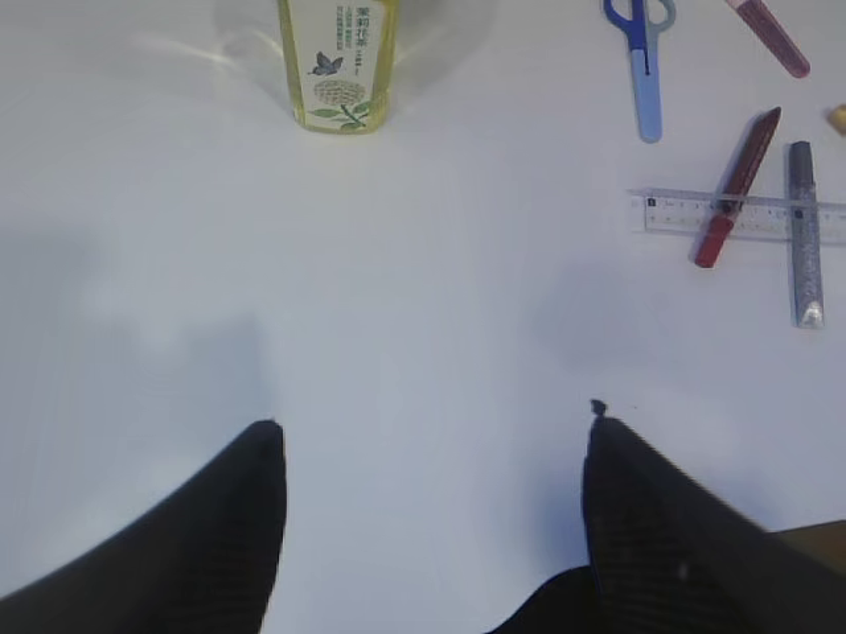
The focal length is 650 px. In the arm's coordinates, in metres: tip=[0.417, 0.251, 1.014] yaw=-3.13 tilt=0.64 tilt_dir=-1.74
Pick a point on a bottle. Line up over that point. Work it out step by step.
Bottle: pixel (336, 40)
Where the gripper would land: (367, 469)
Error right in the picture ≈ -0.027 m
Error up in the picture ≈ 0.206 m
Picture right, in the arm's axes = (cos(yaw), sin(yaw)) = (cos(-3.13), sin(-3.13)) = (-1.000, -0.012)
Picture up, in the arm's axes = (-sin(yaw), cos(yaw)) = (0.012, -1.000)
Move = error right * picture right + error up * picture up = -0.027 * (-1.000, -0.012) + 0.206 * (0.012, -1.000) = (0.029, -0.206) m
Goal = tip + move = (0.417, 0.251) + (0.029, -0.206) = (0.446, 0.045) m
Length of the move = sqrt(0.029^2 + (-0.206)^2) = 0.208 m
Lined up before moving (within 0.02 m)? 0.208 >= 0.02, so no
